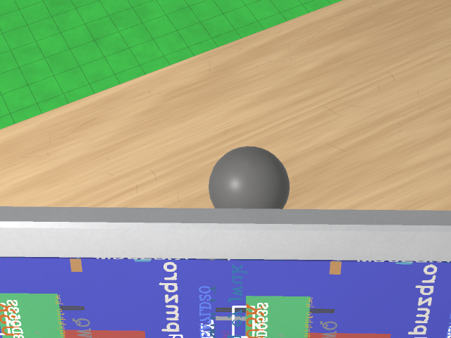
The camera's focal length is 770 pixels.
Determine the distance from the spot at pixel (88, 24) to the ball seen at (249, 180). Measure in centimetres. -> approx. 140.7 centimeters
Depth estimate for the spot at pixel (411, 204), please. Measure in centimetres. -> approx. 39.7 centimeters
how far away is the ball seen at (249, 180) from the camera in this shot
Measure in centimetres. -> approx. 36.0 centimeters
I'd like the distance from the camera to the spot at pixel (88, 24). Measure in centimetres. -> approx. 169.4 centimeters
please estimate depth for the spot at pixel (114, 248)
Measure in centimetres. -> approx. 17.3 centimeters
